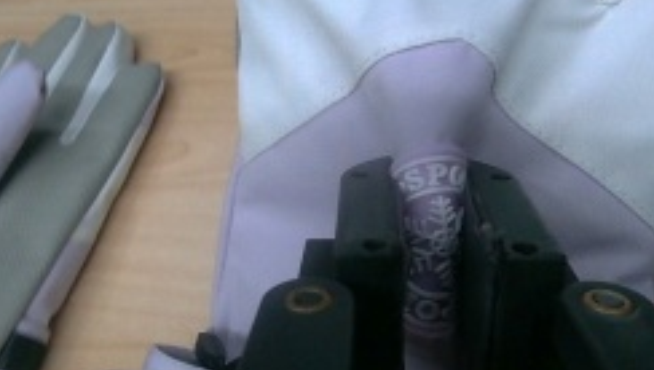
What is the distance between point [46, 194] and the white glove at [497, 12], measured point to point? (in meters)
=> 0.22
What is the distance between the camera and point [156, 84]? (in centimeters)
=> 30
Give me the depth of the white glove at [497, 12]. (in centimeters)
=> 11
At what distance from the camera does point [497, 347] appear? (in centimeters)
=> 8
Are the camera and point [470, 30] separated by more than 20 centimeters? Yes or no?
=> No.
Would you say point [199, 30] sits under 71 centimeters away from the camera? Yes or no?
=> Yes.
